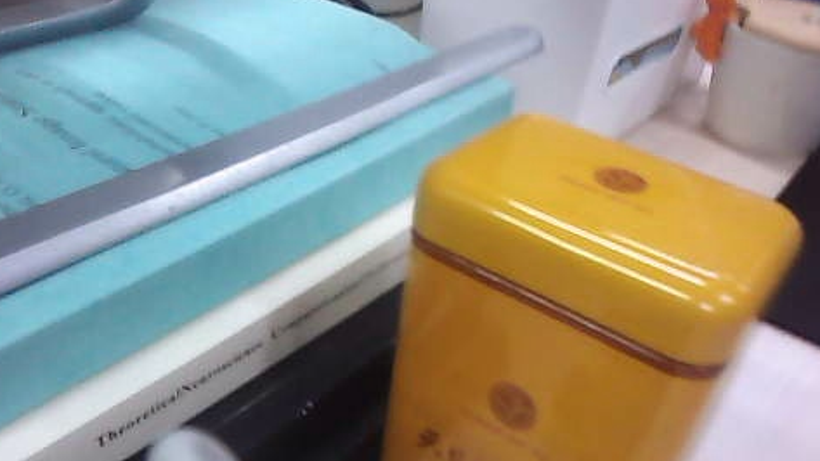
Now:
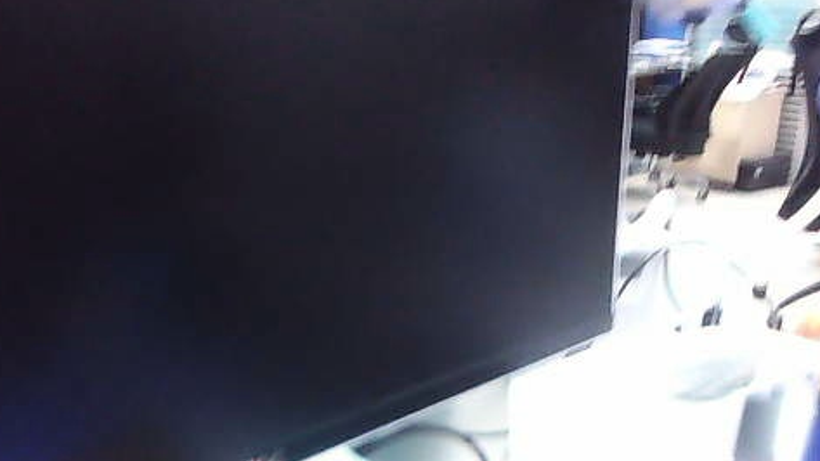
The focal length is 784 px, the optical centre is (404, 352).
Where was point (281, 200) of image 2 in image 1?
out of view
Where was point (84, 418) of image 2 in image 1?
out of view
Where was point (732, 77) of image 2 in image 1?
out of view
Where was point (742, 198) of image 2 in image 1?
out of view
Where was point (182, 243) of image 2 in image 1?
out of view
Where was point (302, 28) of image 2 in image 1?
out of view
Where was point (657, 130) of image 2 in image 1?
out of view
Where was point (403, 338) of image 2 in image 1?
out of view
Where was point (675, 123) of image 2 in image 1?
out of view
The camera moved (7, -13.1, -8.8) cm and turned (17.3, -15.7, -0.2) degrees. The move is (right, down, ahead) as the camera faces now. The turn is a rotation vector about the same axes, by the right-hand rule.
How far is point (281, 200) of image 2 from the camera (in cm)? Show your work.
In image 1: out of view, so can't triangulate
Estimated depth ≈ 32.3 cm
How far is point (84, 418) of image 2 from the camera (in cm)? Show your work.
In image 1: out of view, so can't triangulate
Estimated depth ≈ 29.4 cm
